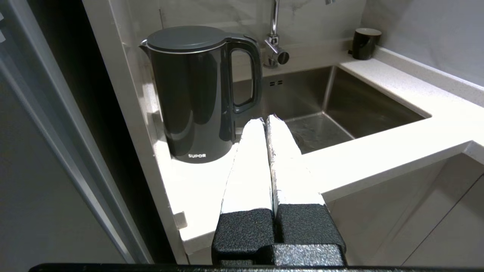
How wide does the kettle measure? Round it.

approximately 18 centimeters

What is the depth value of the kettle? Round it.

approximately 37 centimeters

